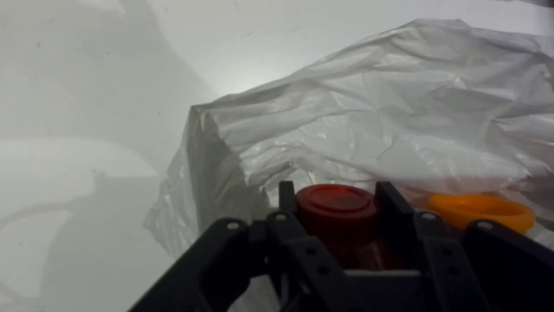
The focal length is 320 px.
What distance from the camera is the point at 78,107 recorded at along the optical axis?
0.858 feet

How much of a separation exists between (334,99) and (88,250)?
0.234m

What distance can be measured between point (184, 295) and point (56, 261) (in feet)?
0.828

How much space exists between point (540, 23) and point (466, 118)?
3.02 inches

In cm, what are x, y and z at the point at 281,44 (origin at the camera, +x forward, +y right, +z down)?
(22.9, 0.3, -8.1)

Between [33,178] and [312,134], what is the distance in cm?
24.0

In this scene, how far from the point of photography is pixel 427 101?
0.199 meters

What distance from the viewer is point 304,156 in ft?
0.722

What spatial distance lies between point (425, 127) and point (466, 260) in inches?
4.91

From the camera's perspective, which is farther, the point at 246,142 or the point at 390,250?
the point at 246,142

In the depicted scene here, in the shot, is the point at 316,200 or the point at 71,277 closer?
the point at 316,200

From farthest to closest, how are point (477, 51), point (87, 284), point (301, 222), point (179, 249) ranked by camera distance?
point (87, 284), point (179, 249), point (477, 51), point (301, 222)

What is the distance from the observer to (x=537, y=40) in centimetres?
19.6

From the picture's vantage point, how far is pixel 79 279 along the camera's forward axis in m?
0.266

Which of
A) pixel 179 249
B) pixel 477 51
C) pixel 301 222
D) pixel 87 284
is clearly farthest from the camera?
pixel 87 284

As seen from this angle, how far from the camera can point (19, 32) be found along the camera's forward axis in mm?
271

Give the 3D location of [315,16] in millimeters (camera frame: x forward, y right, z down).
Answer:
(224, 26, -99)

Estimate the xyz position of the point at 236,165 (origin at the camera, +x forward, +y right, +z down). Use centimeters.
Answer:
(22.6, -2.9, 0.5)

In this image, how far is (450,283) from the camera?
8.2 cm

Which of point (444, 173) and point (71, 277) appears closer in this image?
point (444, 173)

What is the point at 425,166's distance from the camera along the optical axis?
0.650 feet

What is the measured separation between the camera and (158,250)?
0.828 feet

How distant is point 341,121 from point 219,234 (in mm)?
133
